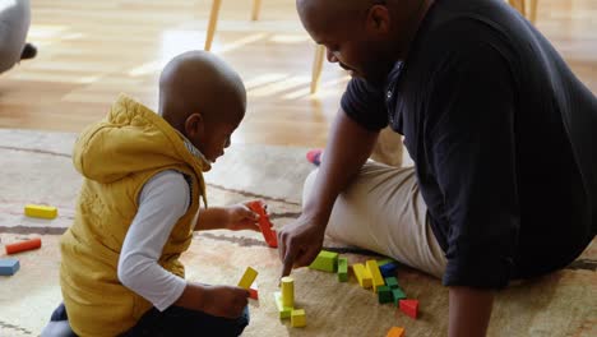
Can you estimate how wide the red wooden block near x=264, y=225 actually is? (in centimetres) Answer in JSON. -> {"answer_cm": 2.4}
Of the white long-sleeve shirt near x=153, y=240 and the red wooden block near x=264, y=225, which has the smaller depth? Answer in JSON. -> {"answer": "white long-sleeve shirt"}
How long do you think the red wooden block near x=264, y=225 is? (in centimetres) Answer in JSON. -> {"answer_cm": 9.7}
